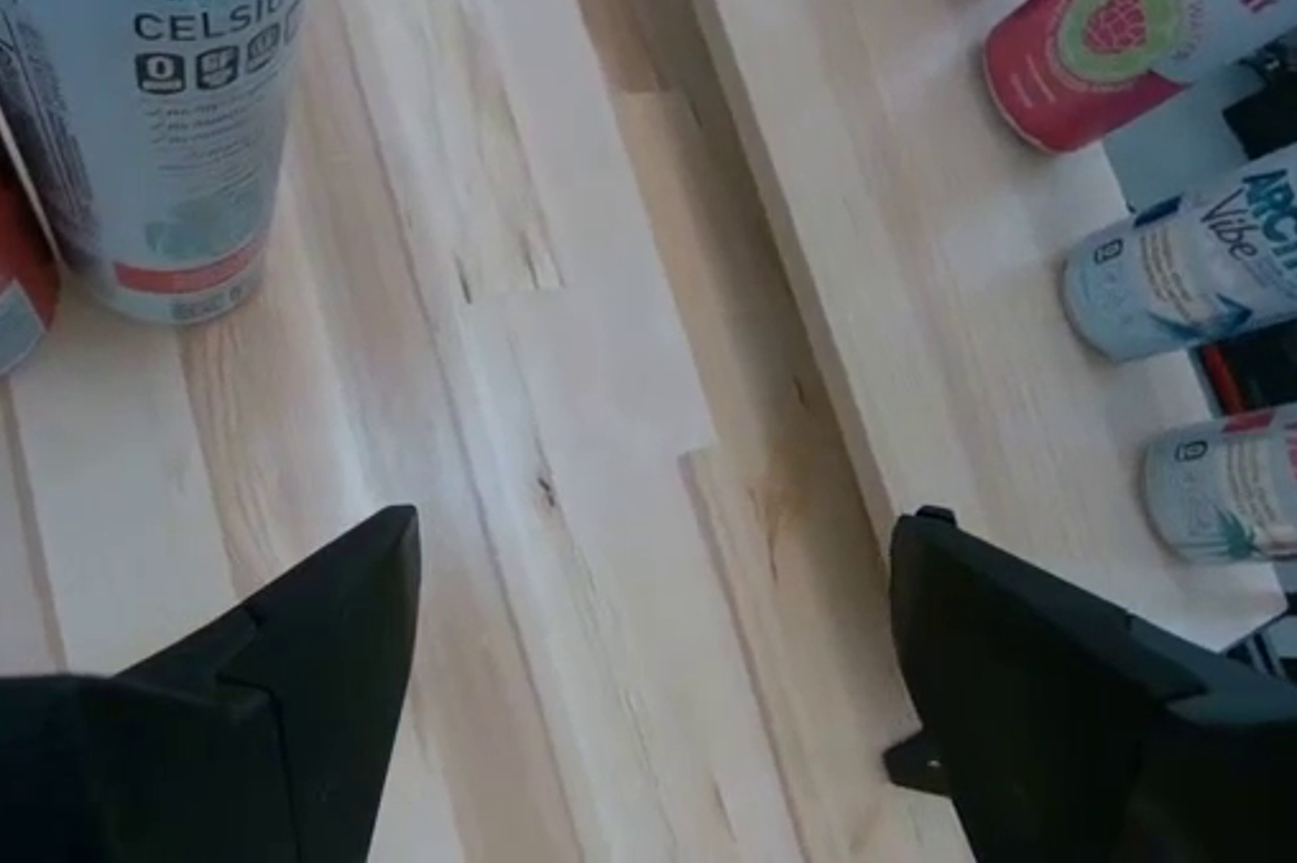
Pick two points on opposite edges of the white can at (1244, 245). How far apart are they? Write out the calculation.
Physical size: about 5.3 cm
Edge pixels: (1216, 181), (1278, 321)
Size in pixels = sqrt((1278 - 1216)^2 + (321 - 181)^2) = 153 px
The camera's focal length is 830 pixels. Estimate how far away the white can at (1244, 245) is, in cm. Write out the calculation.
Depth = focal length * physical size / size in pixels = 830 * 5.3 / 153 = 28.8 cm
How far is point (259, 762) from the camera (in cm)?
6.0
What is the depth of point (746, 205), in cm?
34.8
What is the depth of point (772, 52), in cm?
31.3
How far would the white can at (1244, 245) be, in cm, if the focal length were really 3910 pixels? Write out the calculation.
Depth = focal length * physical size / size in pixels = 3910 * 5.3 / 153 = 135.4 cm
